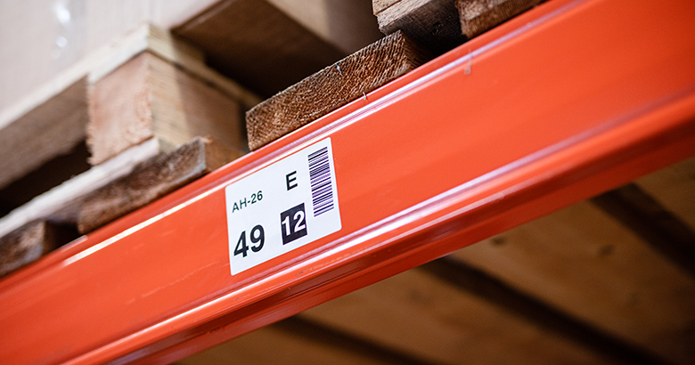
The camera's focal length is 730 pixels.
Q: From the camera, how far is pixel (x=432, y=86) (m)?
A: I'd say 0.480 m.
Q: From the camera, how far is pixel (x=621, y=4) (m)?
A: I'd say 0.428 m.
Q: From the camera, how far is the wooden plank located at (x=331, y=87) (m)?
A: I'd say 0.532 m.
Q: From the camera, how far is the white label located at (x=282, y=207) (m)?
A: I'd say 0.513 m.
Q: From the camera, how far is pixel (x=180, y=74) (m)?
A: I'd say 0.674 m.
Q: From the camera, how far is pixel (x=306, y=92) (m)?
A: I'd say 0.545 m.
